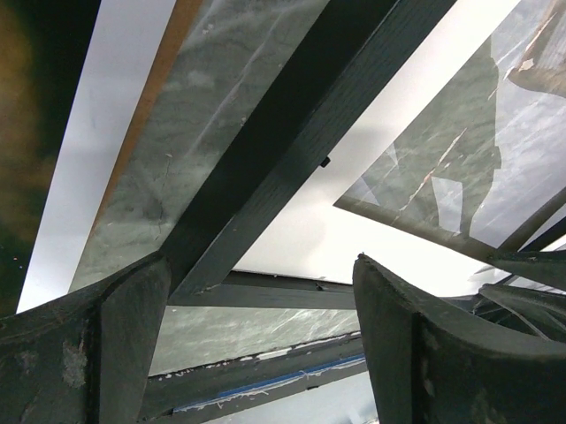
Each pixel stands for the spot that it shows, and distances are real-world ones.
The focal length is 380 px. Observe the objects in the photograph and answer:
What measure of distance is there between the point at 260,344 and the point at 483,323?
0.772ft

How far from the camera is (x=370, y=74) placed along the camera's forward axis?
0.13 meters

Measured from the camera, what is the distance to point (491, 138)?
0.712 ft

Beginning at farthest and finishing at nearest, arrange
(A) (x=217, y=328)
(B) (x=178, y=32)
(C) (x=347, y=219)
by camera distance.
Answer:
(A) (x=217, y=328) → (C) (x=347, y=219) → (B) (x=178, y=32)

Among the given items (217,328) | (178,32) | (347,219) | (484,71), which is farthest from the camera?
(217,328)

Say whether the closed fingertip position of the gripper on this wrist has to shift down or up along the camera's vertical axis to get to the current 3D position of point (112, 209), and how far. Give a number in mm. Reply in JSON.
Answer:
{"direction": "up", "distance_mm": 19}

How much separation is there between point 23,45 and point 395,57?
0.11 meters

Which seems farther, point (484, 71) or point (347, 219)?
point (347, 219)

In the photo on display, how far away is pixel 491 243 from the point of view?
341 millimetres

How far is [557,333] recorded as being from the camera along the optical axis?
0.831ft

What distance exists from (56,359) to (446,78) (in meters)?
0.17

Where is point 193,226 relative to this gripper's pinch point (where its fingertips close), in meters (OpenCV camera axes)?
(-0.028, -0.012, 0.009)

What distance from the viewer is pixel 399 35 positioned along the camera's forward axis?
124 millimetres

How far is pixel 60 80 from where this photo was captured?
0.337 ft

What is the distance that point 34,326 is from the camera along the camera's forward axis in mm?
74

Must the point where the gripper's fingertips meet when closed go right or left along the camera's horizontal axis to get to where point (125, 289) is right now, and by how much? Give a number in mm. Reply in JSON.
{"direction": "left", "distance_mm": 34}

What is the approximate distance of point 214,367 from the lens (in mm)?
288

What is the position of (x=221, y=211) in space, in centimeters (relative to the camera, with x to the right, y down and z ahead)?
(-2.4, 0.0, 15.0)

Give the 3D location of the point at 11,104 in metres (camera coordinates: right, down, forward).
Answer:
(-0.074, -0.029, 0.102)

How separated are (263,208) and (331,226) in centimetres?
6.6

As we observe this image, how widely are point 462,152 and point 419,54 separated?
0.286 ft

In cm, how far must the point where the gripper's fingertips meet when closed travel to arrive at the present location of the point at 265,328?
14.4

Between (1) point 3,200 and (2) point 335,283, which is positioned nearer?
(1) point 3,200

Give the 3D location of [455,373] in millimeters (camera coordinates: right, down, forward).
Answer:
(30, 28, 66)

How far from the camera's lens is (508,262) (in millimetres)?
271

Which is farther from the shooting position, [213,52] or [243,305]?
[243,305]
